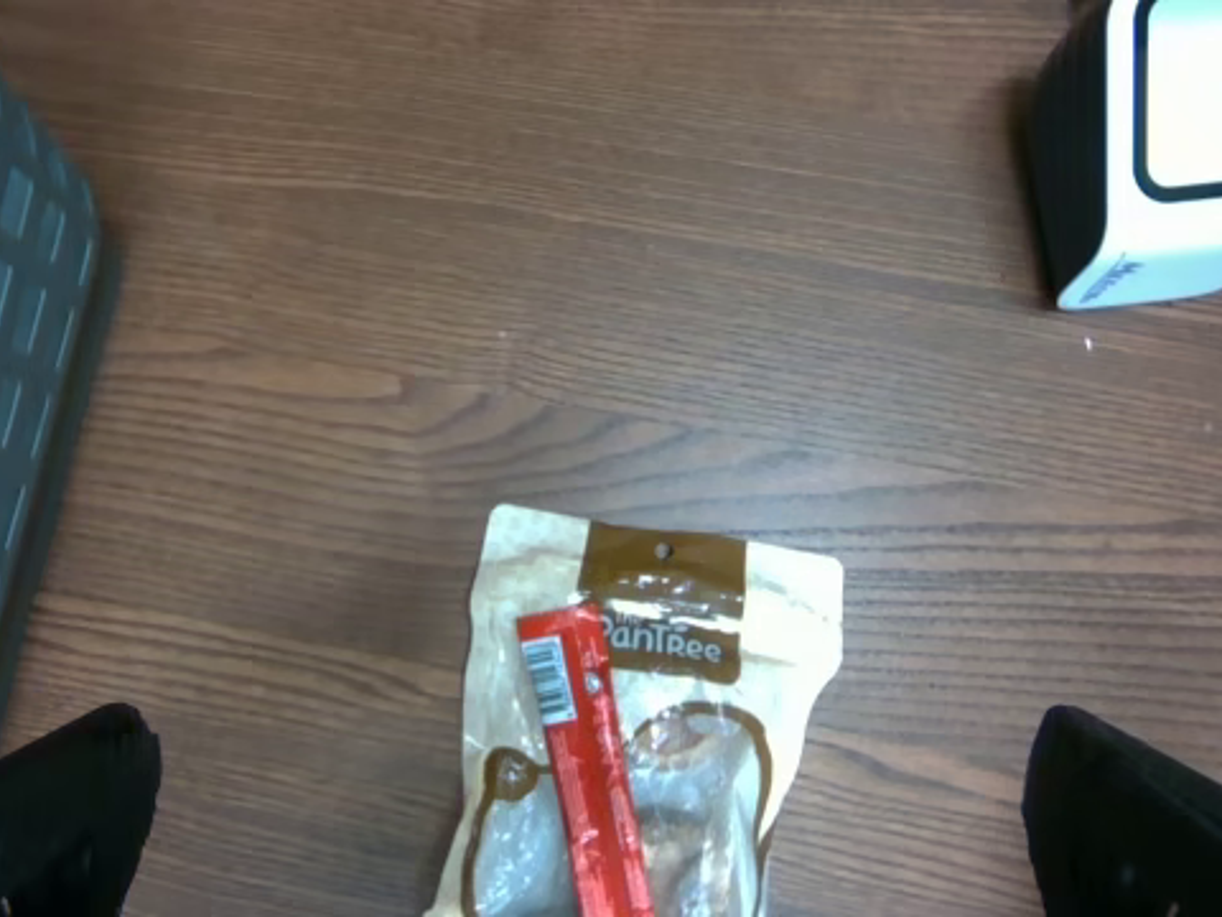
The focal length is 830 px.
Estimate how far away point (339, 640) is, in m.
0.358
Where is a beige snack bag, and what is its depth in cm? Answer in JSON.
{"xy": [721, 607], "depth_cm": 34.6}
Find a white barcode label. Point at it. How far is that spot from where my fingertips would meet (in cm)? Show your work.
Where the fingertips would meet: at (572, 754), depth ≈ 9.5 cm
White barcode label: at (540, 650), depth ≈ 32.7 cm
Forward = object depth − fingertip depth = 32.7 − 9.5 = 23.2 cm
Right of the fingertips ≈ -1.5 cm
Down from the fingertips ≈ 4.1 cm
Total distance = √(forward² + right² + down²) = √(23.2² + (-1.5)² + 4.1²) = 23.6 cm
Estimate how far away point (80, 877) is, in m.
0.083
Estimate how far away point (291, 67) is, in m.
0.406
